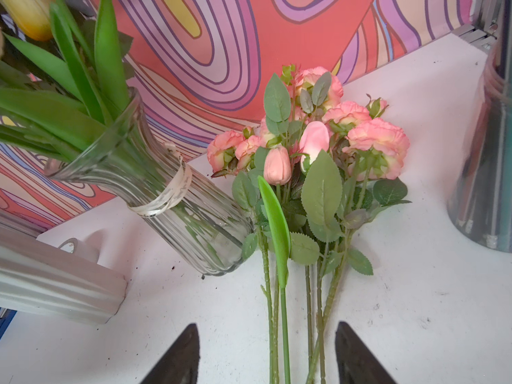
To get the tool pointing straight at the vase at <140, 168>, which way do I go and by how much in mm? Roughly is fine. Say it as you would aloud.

Left: one hundred sixteen millimetres, up: twenty-three millimetres.

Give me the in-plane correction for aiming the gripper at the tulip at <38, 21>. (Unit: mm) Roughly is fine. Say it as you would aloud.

Left: one hundred sixty-four millimetres, up: one hundred twenty-three millimetres.

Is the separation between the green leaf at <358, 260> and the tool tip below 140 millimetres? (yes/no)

No.

